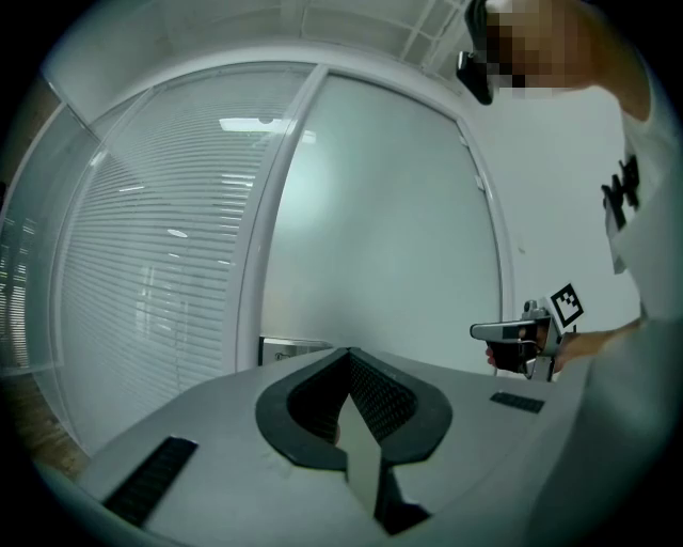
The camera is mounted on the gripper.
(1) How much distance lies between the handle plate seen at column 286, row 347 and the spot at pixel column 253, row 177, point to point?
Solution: About 42.3 cm.
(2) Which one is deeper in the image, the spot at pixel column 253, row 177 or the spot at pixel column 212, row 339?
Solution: The spot at pixel column 253, row 177.
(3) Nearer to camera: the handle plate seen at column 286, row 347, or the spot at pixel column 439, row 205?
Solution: The handle plate seen at column 286, row 347.
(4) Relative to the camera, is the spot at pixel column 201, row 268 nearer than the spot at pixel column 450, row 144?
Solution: Yep.
